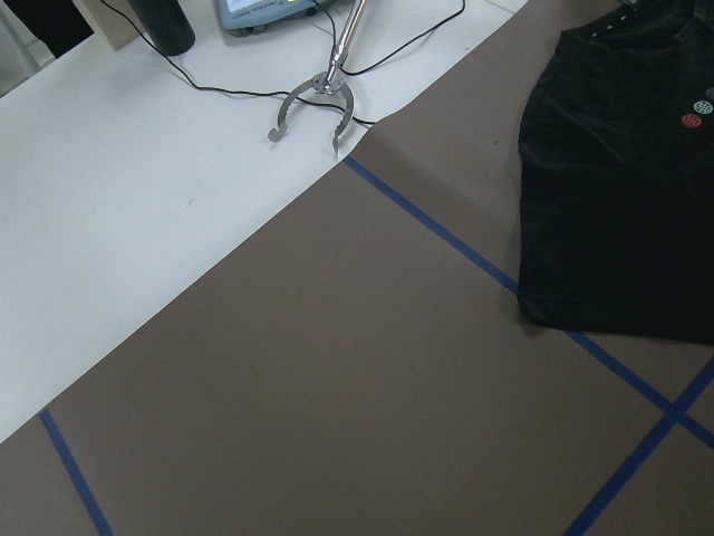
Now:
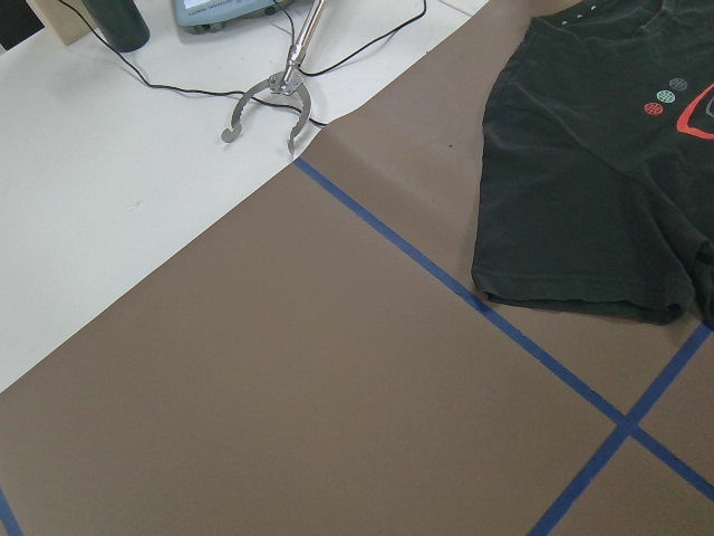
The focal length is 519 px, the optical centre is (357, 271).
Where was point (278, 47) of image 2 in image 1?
[320, 47]
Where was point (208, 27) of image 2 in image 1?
[251, 29]
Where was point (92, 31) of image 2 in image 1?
[140, 36]
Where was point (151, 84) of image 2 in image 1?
[198, 86]
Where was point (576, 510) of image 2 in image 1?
[626, 493]
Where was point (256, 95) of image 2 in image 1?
[300, 95]
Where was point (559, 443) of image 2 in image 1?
[608, 429]
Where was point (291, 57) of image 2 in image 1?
[334, 57]
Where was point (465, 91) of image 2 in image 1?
[509, 88]
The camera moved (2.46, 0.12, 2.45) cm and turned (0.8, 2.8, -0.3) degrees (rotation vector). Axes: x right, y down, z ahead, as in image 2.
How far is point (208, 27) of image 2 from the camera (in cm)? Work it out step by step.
In image 1: (251, 29)
Lens distortion: small
With the camera's turn undone = (251, 29) rotated by (-0.8, -2.8, 0.3) degrees = (226, 35)
Disparity in x = 226 - 208 = 18 px
Pixels from centre = 226 - 357 = -131 px
Depth = (focal length · move right - pixels from centre · move ahead) / disparity = (519 · 2.46 - (-131) · 2.45) / 18 = (1276.74 - (-320.95)) / 18 = 1597.69 / 18 = 88.8 cm
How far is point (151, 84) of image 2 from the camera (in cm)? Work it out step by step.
In image 1: (198, 86)
Lens distortion: small
With the camera's turn undone = (198, 86) rotated by (-0.8, -2.8, 0.3) degrees = (172, 90)
Disparity in x = 172 - 151 = 21 px
Pixels from centre = 172 - 357 = -185 px
Depth = (focal length · move right - pixels from centre · move ahead) / disparity = (519 · 2.46 - (-185) · 2.45) / 21 = (1276.74 - (-453.25)) / 21 = 1729.99 / 21 = 82.4 cm
